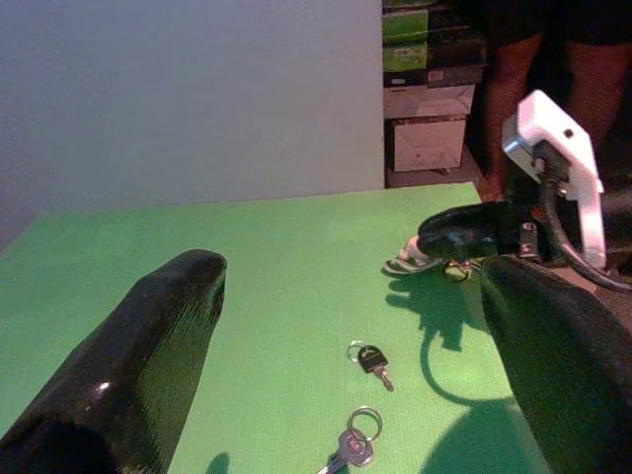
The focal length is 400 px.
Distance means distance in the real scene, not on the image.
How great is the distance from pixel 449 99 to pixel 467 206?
0.755m

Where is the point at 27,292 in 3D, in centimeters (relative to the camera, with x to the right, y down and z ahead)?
(-31.8, 5.8, 42.8)

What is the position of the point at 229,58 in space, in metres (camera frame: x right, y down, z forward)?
(-0.096, -0.186, 0.414)

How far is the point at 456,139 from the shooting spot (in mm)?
1002

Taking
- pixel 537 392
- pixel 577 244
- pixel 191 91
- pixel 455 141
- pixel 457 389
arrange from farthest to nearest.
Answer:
1. pixel 455 141
2. pixel 191 91
3. pixel 457 389
4. pixel 577 244
5. pixel 537 392

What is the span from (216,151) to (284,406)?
312mm

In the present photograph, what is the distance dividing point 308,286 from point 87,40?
1.097 feet

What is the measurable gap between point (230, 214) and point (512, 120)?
36.1 cm

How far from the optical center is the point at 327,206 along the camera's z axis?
0.501 metres

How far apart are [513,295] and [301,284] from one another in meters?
0.319

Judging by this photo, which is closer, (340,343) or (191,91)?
(340,343)

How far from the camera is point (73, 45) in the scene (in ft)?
1.333

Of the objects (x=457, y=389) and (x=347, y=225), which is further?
(x=347, y=225)

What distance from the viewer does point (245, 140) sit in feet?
1.564

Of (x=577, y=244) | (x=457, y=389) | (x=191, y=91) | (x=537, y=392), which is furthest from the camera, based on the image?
(x=191, y=91)

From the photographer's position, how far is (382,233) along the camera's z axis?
0.448 m

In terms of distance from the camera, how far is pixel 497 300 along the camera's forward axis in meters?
0.095

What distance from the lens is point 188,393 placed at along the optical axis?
84 mm

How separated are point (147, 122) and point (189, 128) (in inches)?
1.87

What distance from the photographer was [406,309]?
0.359 m

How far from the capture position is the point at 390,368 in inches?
12.42

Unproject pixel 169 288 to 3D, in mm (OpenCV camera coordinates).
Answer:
(-28, 9, 74)
